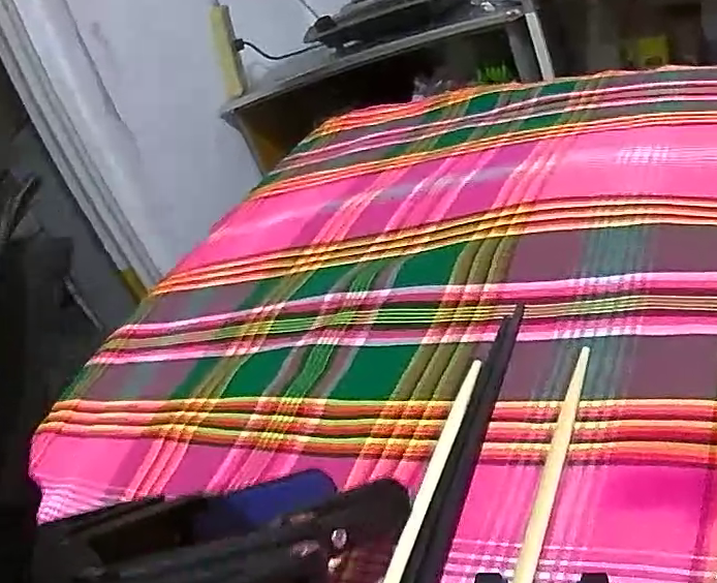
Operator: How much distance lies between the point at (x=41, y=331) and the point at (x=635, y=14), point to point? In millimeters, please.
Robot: Roughly 1496 millimeters
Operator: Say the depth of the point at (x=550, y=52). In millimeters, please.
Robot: Roughly 1169 millimeters
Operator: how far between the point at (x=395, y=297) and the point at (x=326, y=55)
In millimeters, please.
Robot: Roughly 1215 millimeters
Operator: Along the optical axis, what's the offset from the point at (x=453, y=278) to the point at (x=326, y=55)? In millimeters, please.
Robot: Roughly 1089 millimeters
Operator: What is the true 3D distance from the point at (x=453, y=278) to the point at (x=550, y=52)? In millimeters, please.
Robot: Roughly 1022 millimeters
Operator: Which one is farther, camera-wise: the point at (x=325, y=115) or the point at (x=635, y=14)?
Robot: The point at (x=325, y=115)
